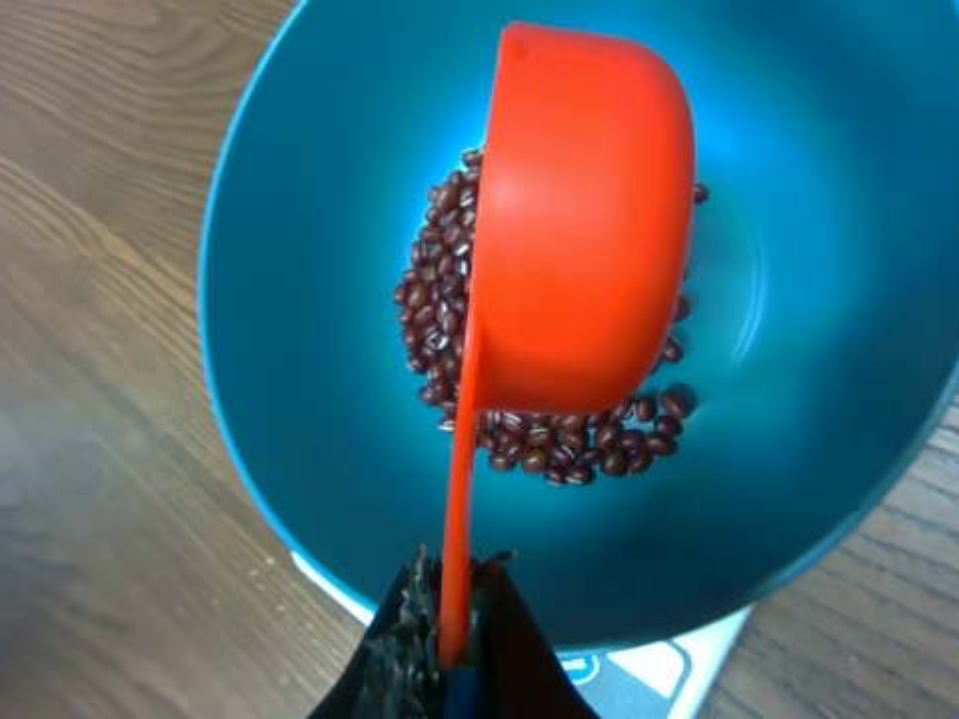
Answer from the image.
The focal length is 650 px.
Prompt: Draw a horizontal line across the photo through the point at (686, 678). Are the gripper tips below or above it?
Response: Above.

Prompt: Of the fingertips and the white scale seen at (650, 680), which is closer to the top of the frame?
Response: The fingertips.

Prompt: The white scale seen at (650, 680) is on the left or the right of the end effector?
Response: right

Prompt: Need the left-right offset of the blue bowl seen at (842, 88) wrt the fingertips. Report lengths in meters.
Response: right: 0.077

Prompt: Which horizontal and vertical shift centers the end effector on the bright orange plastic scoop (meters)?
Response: right: 0.016; up: 0.051

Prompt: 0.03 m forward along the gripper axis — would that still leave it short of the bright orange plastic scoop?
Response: No.

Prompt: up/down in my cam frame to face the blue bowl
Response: up

